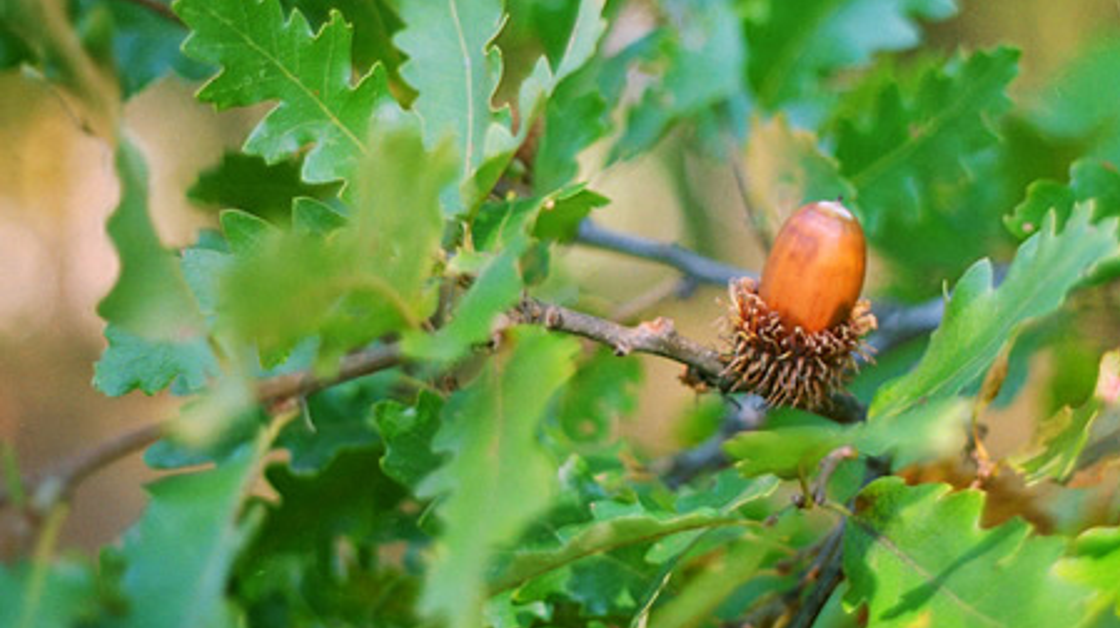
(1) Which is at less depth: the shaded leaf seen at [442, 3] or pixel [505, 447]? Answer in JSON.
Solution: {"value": "pixel [505, 447]"}
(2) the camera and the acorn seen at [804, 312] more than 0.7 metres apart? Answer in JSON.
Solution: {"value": false}
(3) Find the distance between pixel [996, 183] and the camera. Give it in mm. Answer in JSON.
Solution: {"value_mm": 552}
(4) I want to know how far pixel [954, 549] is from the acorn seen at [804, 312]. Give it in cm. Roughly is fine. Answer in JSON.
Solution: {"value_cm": 6}
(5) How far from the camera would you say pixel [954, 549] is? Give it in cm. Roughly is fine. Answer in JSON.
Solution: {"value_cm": 34}
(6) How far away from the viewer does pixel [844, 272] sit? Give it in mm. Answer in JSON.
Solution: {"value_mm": 380}
